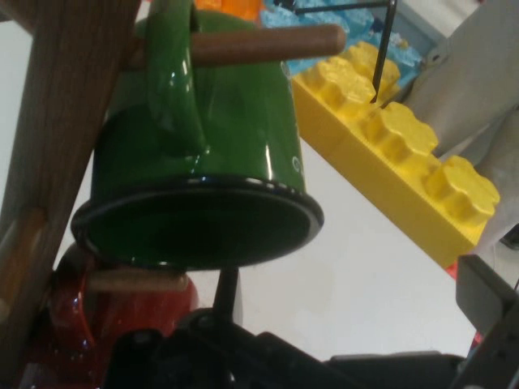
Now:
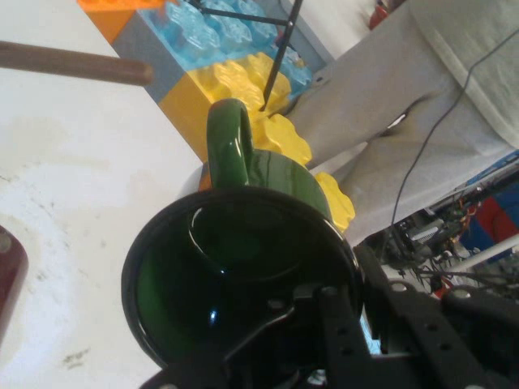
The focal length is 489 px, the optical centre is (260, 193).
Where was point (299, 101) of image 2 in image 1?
[415, 85]
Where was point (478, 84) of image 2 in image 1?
out of view
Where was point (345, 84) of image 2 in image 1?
[469, 56]
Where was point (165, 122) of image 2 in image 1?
hidden
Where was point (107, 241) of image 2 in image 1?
hidden
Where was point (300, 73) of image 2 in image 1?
[406, 54]
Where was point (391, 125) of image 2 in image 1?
out of view
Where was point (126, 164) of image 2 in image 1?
hidden
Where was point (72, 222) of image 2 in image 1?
hidden
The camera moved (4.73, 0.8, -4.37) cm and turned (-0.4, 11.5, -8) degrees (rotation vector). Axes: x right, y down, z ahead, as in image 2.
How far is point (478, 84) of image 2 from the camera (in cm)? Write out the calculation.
Same point in image 1: out of view, so can't triangulate
Depth ~ 81.0 cm
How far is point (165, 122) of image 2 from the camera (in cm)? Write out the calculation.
Same point in image 1: hidden, so can't triangulate
Depth ~ 67.1 cm
